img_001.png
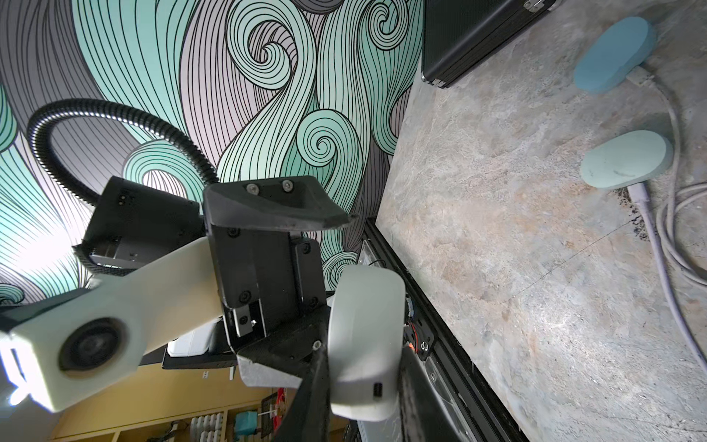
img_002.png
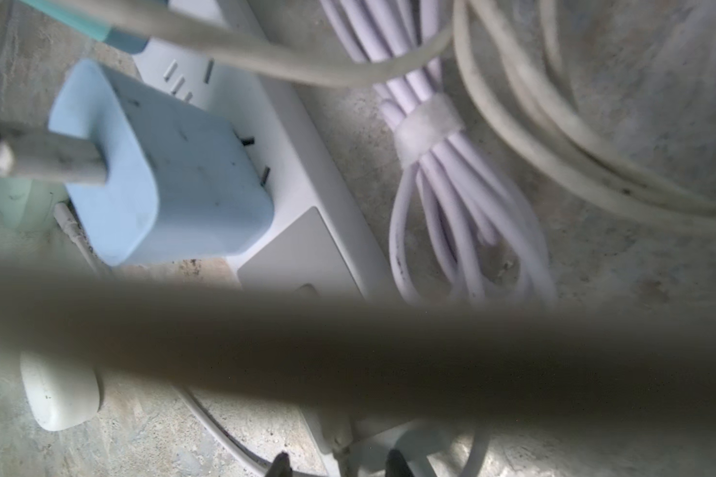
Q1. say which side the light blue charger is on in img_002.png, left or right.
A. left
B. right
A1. A. left

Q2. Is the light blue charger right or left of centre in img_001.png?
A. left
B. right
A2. B. right

